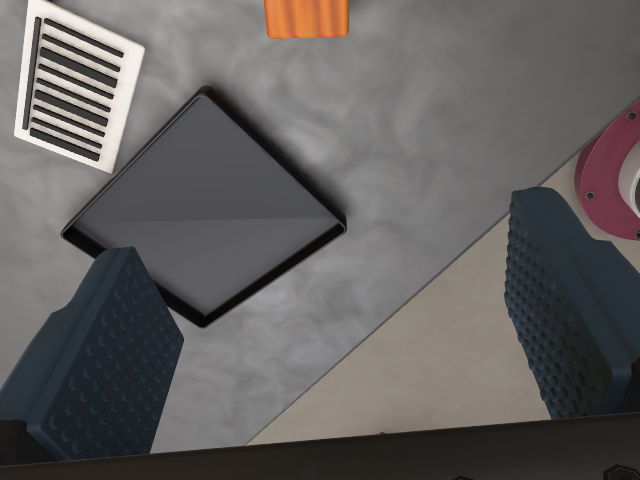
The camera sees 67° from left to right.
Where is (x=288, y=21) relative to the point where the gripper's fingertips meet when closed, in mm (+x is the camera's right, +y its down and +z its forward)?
(-24, -165, 213)

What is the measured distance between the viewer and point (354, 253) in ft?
1.815

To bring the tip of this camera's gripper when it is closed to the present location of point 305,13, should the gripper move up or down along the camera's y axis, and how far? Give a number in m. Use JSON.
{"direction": "up", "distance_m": 0.170}

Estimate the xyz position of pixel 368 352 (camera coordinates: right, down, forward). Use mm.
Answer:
(201, 467, 1996)

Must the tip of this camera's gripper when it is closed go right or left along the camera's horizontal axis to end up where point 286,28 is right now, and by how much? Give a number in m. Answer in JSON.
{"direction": "left", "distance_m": 0.026}

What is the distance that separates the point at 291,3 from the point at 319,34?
0.028 metres

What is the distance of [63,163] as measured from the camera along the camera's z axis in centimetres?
48.6

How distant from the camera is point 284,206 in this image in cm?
51.0

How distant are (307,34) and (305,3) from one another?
2.1 centimetres

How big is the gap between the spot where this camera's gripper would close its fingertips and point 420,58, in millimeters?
342

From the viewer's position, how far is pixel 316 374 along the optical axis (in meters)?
0.694

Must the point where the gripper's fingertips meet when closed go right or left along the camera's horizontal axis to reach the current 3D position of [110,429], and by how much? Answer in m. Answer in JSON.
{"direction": "left", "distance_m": 0.047}

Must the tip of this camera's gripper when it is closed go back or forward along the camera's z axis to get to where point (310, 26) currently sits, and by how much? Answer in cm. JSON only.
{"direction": "forward", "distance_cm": 21.5}

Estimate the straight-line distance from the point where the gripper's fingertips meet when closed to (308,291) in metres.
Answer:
0.464

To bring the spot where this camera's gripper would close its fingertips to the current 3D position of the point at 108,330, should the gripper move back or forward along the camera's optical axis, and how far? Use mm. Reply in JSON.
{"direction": "back", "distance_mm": 22}

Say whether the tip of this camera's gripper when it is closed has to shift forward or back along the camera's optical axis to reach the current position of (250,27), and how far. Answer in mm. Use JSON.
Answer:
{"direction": "forward", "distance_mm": 272}

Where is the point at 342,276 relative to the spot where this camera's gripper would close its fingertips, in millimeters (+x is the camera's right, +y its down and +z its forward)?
(25, 34, 444)

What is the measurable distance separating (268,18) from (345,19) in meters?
0.055

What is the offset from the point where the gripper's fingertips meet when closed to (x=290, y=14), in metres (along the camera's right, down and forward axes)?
(-0.023, -0.169, 0.210)

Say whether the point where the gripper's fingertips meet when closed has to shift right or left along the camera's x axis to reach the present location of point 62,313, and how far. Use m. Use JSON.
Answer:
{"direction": "left", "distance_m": 0.059}
